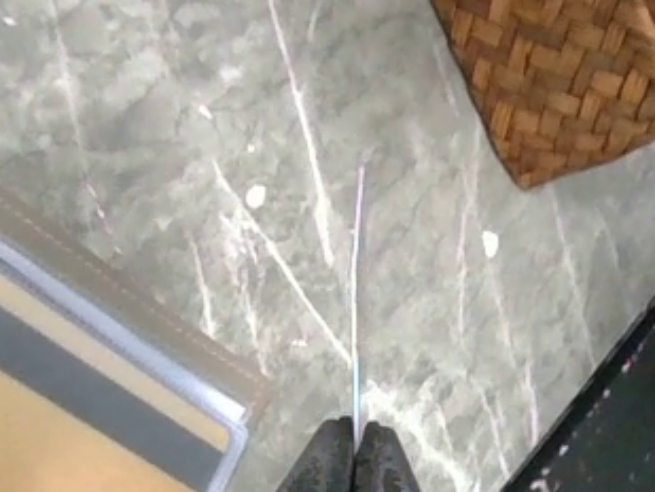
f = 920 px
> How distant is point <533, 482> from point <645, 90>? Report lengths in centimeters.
14.6 cm
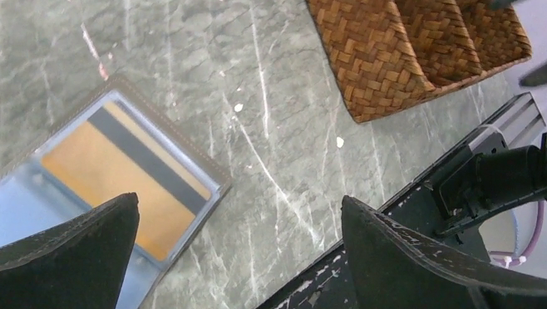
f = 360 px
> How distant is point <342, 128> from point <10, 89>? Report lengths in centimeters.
25.8 cm
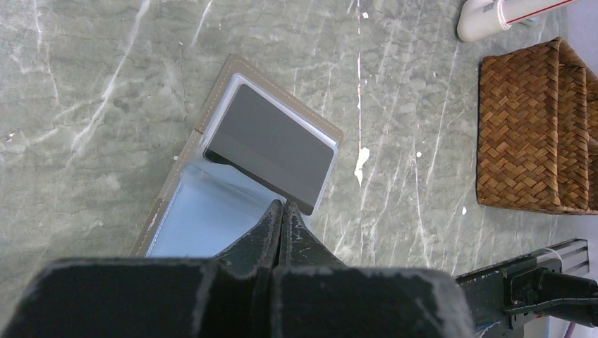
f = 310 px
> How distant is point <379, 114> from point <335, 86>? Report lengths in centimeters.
5.4 cm
